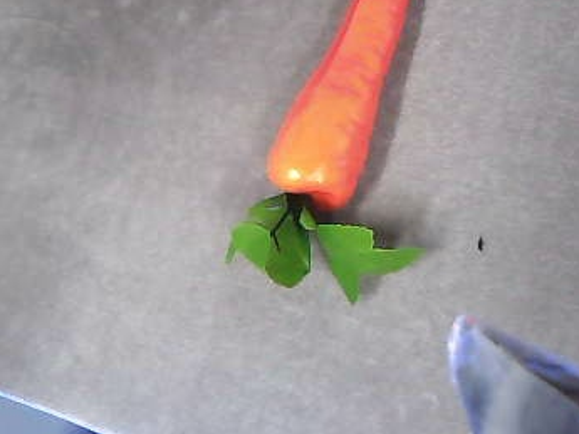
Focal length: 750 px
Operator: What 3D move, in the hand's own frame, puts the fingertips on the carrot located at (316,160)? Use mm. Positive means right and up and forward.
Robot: +51, -31, +189
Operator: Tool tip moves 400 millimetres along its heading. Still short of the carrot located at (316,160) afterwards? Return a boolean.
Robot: false
